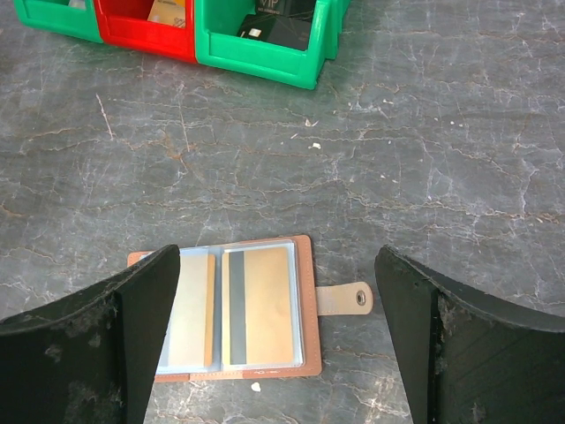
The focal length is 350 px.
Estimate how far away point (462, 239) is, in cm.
26.3
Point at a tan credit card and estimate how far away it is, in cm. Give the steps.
Location: (256, 278)
Edges: (254, 249), (258, 364)
Span in pixels = sqrt((258 - 254)**2 + (364 - 249)**2) = 115 px
Actual span ~ 8.6 cm
Distance = focal length * actual span / span in pixels = 350 * 8.6 / 115 = 26.2 cm
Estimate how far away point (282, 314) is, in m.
0.260
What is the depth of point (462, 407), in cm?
8.2
